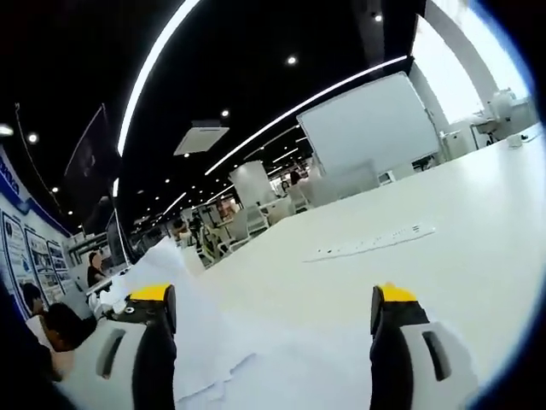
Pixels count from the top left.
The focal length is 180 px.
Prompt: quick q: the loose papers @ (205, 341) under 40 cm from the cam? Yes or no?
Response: Yes.

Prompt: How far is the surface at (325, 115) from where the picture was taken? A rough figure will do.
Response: 106 cm.

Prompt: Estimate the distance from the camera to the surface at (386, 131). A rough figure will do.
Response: 92 cm.

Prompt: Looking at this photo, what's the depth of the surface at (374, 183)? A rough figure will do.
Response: 86 cm.

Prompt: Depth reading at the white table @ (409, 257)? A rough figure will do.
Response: 21 cm.

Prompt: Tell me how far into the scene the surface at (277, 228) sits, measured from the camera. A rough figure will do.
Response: 93 cm.

